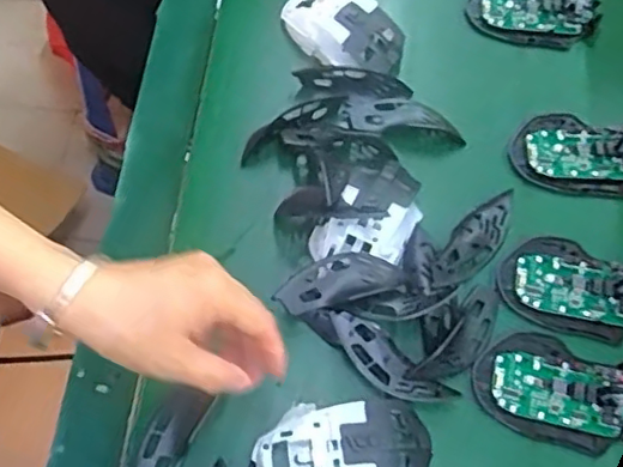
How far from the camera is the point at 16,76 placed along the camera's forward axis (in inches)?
60.08

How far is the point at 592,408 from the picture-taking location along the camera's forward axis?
489mm

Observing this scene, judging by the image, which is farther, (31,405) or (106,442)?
(31,405)

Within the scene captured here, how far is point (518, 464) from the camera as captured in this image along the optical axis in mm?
485

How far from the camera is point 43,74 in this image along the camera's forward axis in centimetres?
151.8

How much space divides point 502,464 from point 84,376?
29.8 cm

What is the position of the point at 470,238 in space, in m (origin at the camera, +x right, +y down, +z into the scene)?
(0.122, 0.004, 0.543)

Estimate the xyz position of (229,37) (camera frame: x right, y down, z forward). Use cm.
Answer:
(-7.5, -17.9, 63.9)

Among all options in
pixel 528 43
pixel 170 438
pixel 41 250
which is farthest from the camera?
pixel 528 43

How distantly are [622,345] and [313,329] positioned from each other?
8.84 inches

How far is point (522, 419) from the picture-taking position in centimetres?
49.1

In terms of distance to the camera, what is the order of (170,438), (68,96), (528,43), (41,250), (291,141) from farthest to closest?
(68,96) > (528,43) > (291,141) > (170,438) > (41,250)

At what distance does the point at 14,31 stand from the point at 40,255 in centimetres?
136.6

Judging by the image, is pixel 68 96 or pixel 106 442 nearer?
pixel 106 442

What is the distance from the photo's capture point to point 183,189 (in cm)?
57.2

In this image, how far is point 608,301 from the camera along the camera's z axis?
52.3cm

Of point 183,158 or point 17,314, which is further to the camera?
point 17,314

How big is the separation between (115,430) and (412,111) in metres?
0.344

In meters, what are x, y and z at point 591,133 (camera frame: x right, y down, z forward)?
(0.229, -0.082, 0.582)

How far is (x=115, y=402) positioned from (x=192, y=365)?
0.512 feet

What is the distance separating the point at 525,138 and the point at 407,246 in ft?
0.480

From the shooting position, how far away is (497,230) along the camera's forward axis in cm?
55.0

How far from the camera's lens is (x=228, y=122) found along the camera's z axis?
599 mm
